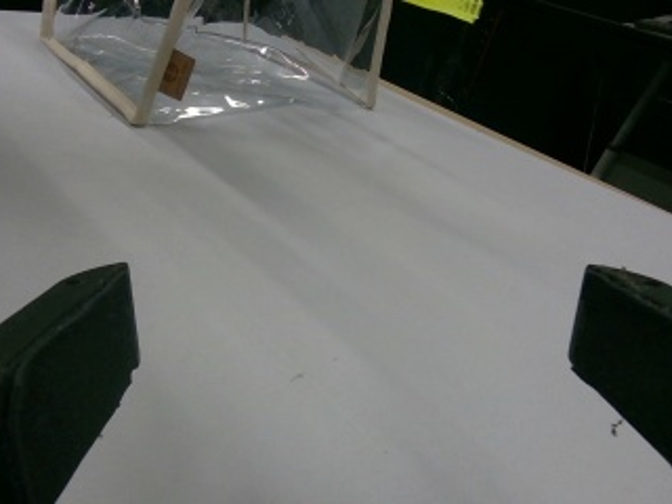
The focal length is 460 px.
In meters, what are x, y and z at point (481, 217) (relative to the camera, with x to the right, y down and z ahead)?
(0.103, -0.025, 0.328)

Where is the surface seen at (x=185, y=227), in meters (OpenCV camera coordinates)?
(-0.079, -0.013, 0.236)

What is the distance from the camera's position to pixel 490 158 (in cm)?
43.3

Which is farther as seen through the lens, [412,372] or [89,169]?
[89,169]

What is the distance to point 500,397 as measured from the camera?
193 mm

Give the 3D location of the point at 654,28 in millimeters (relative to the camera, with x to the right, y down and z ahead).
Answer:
(714, -503, 1054)

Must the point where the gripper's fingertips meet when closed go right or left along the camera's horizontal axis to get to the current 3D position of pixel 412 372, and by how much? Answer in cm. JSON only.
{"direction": "right", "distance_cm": 2.8}

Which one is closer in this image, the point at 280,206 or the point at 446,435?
the point at 446,435

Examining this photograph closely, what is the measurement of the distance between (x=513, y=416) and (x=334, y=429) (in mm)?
76

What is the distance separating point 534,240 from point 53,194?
0.297m

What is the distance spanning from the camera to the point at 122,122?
1.043ft

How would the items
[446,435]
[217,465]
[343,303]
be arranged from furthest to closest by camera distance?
1. [343,303]
2. [446,435]
3. [217,465]

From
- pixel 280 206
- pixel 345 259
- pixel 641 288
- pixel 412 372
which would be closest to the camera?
pixel 641 288

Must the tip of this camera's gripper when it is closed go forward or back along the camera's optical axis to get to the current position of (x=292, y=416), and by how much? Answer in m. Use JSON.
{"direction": "forward", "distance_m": 0.049}

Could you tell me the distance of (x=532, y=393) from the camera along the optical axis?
0.654ft

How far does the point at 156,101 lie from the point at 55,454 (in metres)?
0.323

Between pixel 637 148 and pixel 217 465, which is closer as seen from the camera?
pixel 217 465

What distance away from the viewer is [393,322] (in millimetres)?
215

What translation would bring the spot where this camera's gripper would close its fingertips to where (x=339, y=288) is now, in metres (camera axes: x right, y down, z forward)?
(-0.002, 0.012, 0.113)

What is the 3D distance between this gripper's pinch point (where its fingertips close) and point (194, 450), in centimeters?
8.0

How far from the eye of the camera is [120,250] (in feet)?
0.688

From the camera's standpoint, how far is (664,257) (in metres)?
0.344

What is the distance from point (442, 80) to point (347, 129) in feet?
5.949

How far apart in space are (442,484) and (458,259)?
0.146m

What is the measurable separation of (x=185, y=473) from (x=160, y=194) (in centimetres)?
16.5

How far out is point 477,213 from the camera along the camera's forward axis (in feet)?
1.085

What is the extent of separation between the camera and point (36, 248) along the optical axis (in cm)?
19.7
